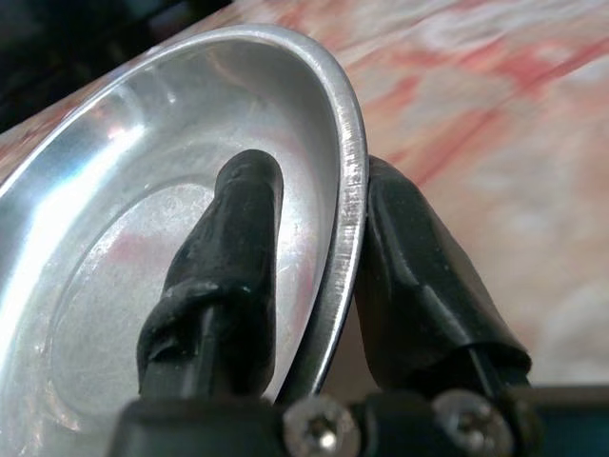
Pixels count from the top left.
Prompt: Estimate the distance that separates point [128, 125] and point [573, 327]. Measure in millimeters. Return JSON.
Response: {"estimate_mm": 194}

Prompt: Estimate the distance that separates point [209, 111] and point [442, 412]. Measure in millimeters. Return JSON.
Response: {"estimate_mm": 146}

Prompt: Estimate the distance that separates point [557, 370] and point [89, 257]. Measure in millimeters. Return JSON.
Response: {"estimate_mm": 183}

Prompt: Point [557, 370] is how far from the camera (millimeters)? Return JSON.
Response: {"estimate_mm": 100}

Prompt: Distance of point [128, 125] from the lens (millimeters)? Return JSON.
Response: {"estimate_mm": 184}

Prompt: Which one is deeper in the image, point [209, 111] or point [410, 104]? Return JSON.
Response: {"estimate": "point [410, 104]"}

